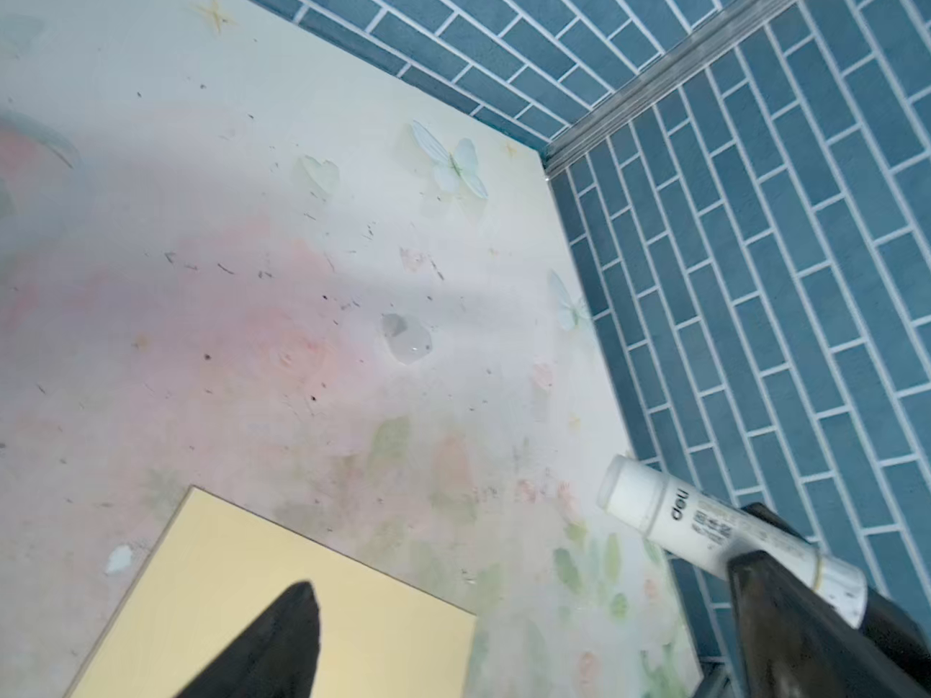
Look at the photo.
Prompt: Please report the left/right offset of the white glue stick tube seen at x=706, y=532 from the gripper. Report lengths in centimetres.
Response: right 6.8 cm

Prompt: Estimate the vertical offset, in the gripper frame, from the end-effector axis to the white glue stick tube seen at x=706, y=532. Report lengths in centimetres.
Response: down 5.8 cm

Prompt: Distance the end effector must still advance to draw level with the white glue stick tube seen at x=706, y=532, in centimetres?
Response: 6.5 cm

